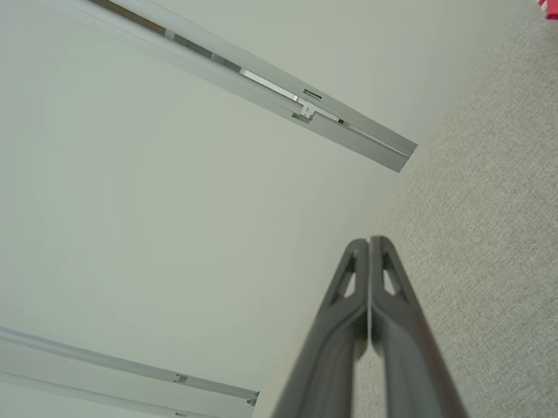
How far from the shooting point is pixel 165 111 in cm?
77.7

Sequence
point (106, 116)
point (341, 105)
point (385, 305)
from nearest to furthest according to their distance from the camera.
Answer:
1. point (385, 305)
2. point (341, 105)
3. point (106, 116)

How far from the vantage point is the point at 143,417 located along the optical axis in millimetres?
1232

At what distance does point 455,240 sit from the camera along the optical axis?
26.3 centimetres

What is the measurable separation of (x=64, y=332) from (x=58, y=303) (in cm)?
13.1

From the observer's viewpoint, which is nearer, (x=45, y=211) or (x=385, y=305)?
(x=385, y=305)

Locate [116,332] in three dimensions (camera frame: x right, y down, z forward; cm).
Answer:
(-47.7, 36.9, 120.0)

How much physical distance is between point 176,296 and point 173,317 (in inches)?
3.54

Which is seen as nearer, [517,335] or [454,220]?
[517,335]

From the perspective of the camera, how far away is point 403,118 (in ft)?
2.319

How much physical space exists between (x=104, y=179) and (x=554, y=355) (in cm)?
90.1

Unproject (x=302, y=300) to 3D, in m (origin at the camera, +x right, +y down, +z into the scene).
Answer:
(0.065, 0.255, 1.029)

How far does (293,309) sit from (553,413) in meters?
0.932

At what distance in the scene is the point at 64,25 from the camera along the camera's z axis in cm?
71.5

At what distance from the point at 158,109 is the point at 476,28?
607 mm

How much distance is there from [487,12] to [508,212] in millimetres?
533

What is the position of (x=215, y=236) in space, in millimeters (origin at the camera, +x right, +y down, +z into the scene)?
(-147, 66, 940)

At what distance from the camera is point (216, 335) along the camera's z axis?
1.160m

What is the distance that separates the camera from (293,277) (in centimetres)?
98.5

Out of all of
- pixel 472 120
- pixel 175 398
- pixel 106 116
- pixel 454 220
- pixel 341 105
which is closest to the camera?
pixel 454 220

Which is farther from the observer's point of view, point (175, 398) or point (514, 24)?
point (175, 398)

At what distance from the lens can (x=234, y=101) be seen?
0.743m

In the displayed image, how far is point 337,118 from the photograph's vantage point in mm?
732
